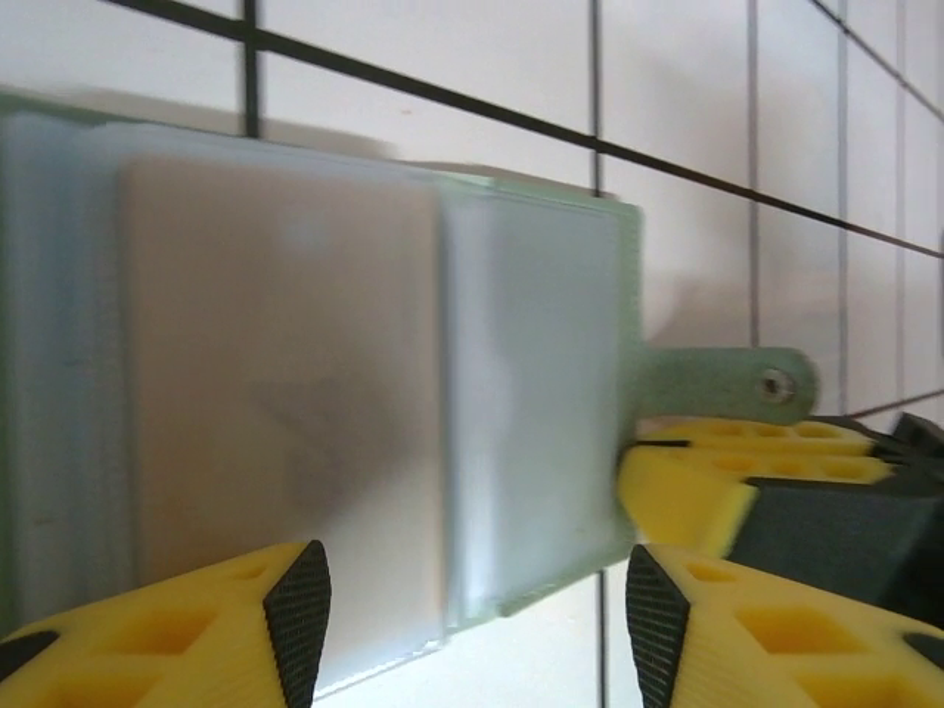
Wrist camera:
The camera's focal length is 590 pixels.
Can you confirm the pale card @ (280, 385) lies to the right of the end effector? no
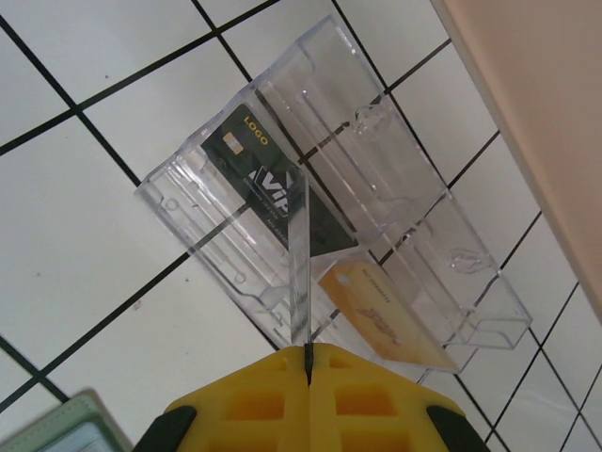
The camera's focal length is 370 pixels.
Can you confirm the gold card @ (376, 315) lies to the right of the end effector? yes
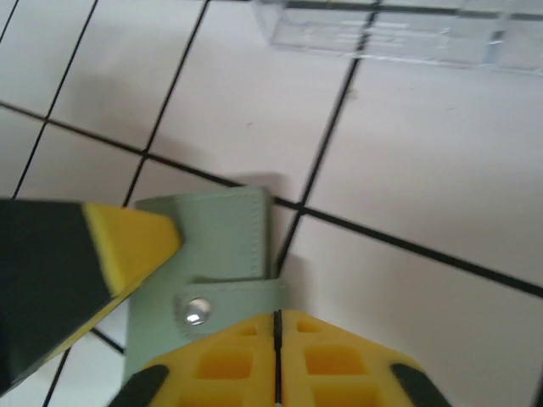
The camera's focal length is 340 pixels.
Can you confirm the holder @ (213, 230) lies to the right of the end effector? no
